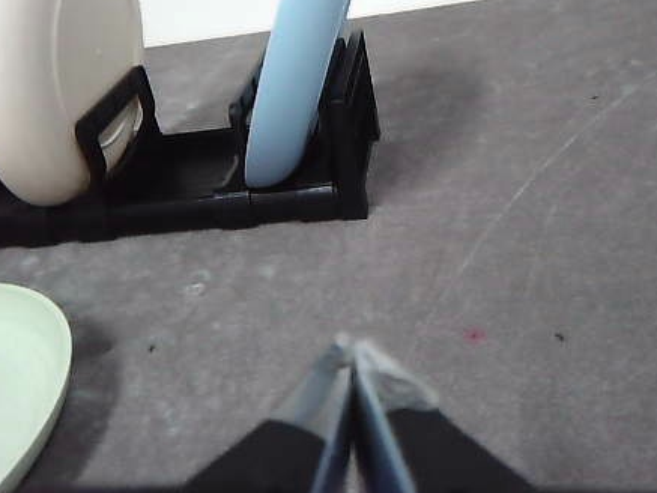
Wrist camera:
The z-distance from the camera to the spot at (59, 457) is 29.7cm.
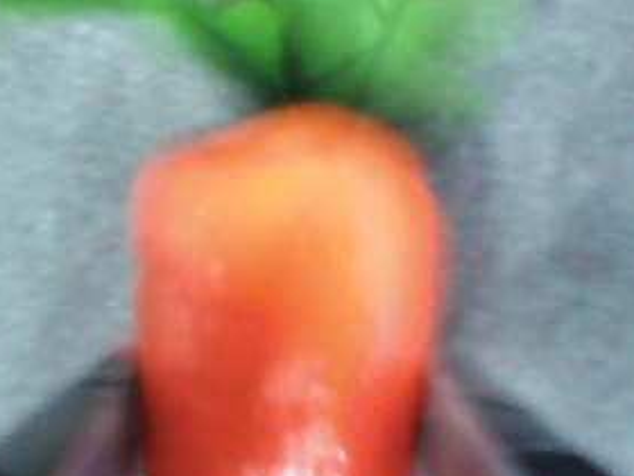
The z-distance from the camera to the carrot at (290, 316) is 11.7cm.
